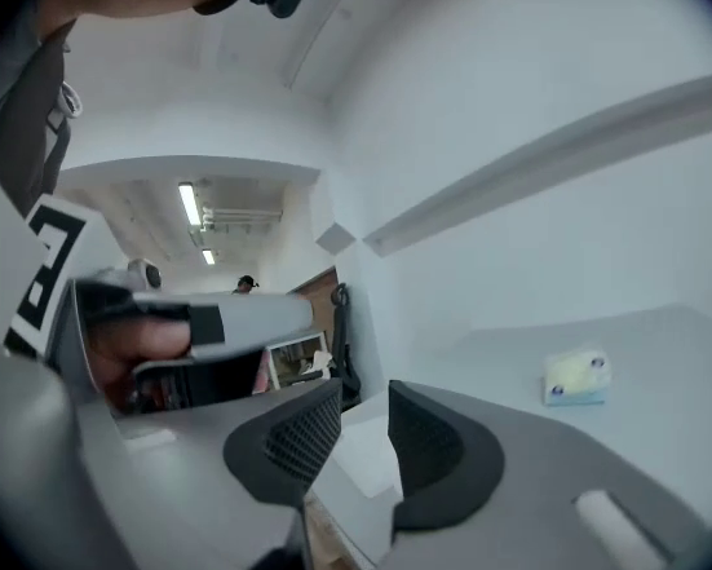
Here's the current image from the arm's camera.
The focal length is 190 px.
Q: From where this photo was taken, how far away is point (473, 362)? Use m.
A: 0.995 metres
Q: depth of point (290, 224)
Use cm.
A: 304.3 centimetres
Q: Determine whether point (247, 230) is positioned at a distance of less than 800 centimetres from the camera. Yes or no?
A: yes
